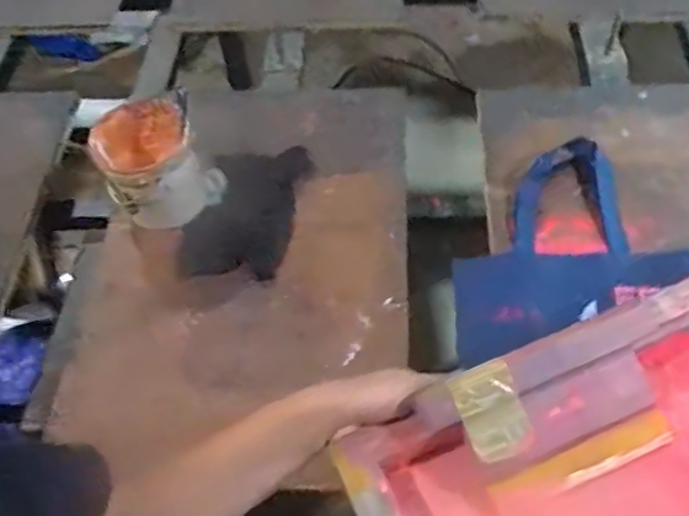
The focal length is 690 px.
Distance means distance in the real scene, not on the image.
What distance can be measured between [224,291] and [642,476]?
1.712 feet

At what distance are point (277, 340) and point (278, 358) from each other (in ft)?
0.070

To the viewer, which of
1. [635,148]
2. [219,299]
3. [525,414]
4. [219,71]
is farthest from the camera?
[219,71]

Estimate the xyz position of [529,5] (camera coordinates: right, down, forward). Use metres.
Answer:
(0.336, -0.459, 1.255)

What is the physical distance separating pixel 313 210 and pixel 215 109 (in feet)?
0.818

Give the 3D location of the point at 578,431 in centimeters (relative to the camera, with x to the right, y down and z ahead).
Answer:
(17.9, 13.3, 52.8)

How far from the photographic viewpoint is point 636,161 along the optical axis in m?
0.955

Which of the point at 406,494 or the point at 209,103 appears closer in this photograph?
the point at 406,494

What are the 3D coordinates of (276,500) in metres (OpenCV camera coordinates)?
(-0.071, 0.253, 0.720)

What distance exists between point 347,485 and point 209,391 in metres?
0.311

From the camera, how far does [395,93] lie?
1.069 metres

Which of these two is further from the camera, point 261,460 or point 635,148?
point 635,148

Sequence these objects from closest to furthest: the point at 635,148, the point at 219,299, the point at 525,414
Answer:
the point at 525,414 < the point at 219,299 < the point at 635,148

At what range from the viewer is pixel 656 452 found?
1.786 feet

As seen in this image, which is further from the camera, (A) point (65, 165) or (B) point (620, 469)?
(A) point (65, 165)

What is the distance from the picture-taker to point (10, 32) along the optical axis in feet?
4.026

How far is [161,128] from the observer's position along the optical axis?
0.926m

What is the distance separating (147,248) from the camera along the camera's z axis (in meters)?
0.912

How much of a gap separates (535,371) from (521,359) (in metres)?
0.014

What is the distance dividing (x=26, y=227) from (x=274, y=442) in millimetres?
621

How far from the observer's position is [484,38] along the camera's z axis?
241.1cm

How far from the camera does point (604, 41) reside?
108.8 centimetres

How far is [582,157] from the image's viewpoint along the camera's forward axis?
92.4cm
